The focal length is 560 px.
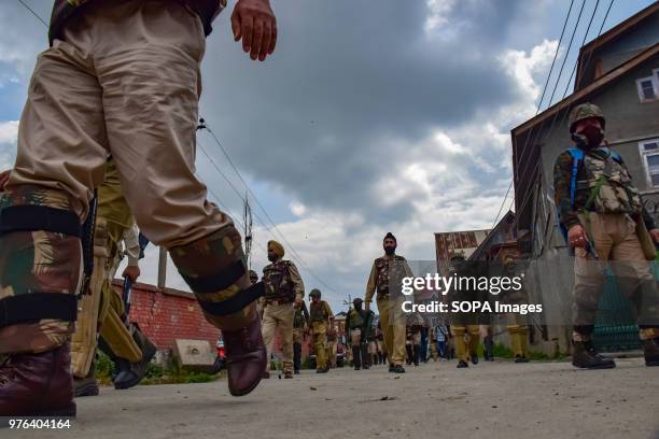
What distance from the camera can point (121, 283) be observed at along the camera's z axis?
10891mm

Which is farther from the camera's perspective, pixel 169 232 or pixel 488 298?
pixel 488 298

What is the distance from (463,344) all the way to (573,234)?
5.81 metres

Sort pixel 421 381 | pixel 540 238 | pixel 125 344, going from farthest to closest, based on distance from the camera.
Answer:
pixel 540 238 → pixel 125 344 → pixel 421 381

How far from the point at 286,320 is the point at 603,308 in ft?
16.0

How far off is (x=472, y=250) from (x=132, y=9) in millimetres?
53937

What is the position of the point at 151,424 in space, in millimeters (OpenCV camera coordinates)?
(-541, 622, 1706)

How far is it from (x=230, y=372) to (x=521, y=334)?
31.1 ft

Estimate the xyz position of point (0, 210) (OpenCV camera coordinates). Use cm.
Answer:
(-99, -3, 170)

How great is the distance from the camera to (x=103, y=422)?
1.79m

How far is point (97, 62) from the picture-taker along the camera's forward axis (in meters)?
1.83

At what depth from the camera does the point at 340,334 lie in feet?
190

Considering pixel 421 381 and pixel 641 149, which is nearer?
pixel 421 381

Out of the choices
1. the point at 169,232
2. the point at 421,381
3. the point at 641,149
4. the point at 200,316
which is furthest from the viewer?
the point at 641,149

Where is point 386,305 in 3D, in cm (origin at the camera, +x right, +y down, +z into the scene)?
(84, 127, 836)

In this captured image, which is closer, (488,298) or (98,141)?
(98,141)

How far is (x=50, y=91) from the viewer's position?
1.79 metres

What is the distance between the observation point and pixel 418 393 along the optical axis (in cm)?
250

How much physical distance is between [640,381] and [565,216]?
6.35ft

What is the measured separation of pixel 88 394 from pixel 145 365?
1118mm

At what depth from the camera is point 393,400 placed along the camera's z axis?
216 centimetres

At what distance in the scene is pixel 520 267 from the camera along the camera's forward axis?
1154 centimetres

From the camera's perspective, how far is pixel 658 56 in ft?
59.6
